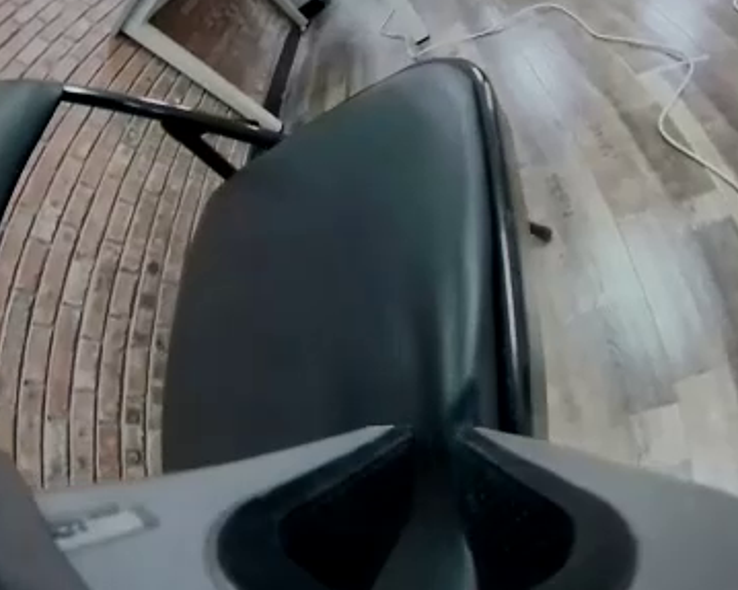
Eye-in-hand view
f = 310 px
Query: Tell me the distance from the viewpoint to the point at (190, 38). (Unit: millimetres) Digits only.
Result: 981
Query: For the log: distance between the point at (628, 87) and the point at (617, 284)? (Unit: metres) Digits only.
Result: 0.443
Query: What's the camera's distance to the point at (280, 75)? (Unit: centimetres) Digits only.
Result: 139.9
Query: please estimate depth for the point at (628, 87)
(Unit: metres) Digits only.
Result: 0.417
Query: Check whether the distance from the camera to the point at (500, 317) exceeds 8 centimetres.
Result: Yes.
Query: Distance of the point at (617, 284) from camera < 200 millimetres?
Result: No.
